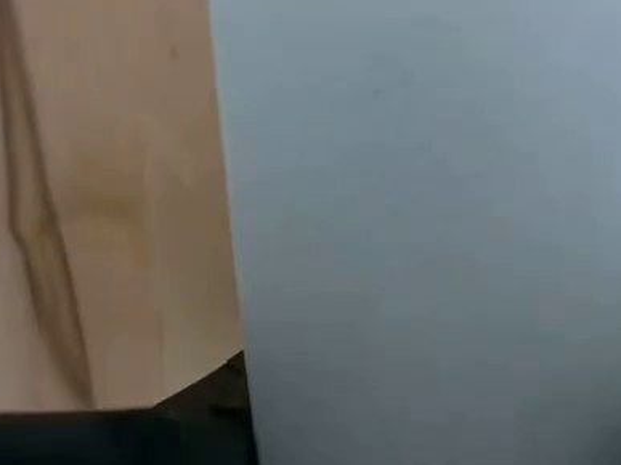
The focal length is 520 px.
**Question:** Point column 289, row 377 and point column 143, row 334: distance?
[A] 0.12 m
[B] 0.03 m
[C] 0.02 m
[D] 0.06 m
**Answer:** [D]

**Question:** From the camera, how far is point column 13, row 133?
[A] 0.10 m
[B] 0.18 m
**Answer:** [A]

**Question:** i need the depth for point column 97, row 230
[A] 0.11 m
[B] 0.06 m
**Answer:** [A]

